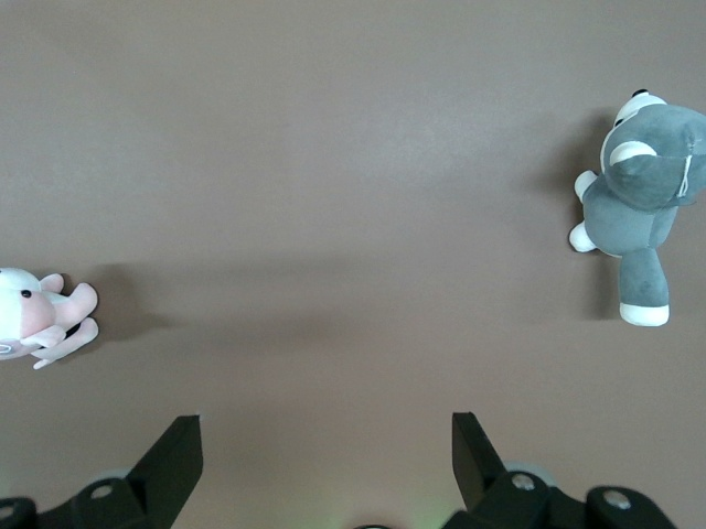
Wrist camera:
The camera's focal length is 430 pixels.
Where along the depth axis is the spot at pixel (260, 315), counting from the camera?
[A] 0.301 m
[B] 0.646 m
[C] 0.205 m
[D] 0.441 m
Answer:
B
For the log: distance between the spot at pixel (616, 288) and the spot at pixel (611, 430)?
[A] 0.324 m
[B] 0.676 m
[C] 0.224 m
[D] 0.468 m
Answer:
C
Could you estimate how far the spot at pixel (230, 160) is from the camera?
[A] 0.610 m
[B] 1.245 m
[C] 0.298 m
Answer:
A
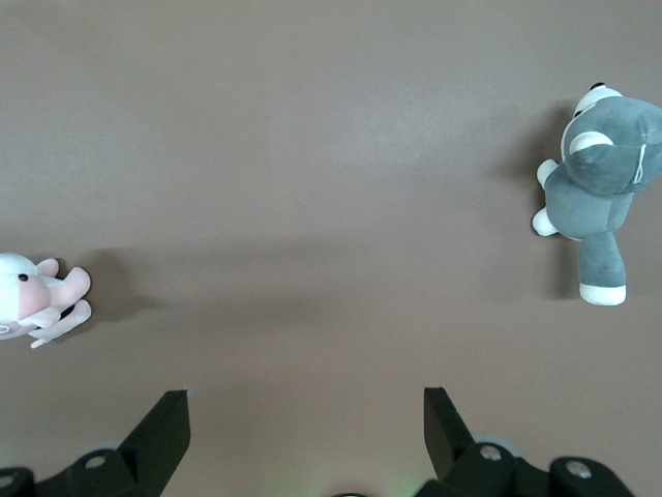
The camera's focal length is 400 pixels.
Where along the depth axis is the spot at pixel (381, 438), counting from the camera?
[A] 2.268 m
[B] 1.238 m
[C] 4.153 m
[D] 0.676 m
Answer:
D
For the log: distance between the spot at pixel (446, 104) and the spot at pixel (461, 309)?
[A] 0.313 m
[B] 0.536 m
Answer:
A
Could you estimate how far the spot at pixel (461, 309) is from the camera?
[A] 0.389 m
[B] 0.632 m
Answer:
B
